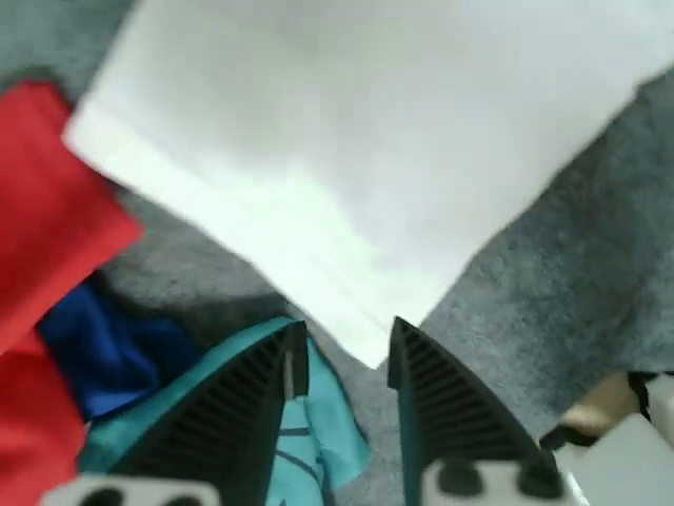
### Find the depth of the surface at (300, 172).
189 mm

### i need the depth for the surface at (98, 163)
177 mm

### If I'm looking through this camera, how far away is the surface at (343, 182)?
191 mm

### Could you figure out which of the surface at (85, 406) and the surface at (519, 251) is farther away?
The surface at (519, 251)

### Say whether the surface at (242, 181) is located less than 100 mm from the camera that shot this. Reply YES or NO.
NO

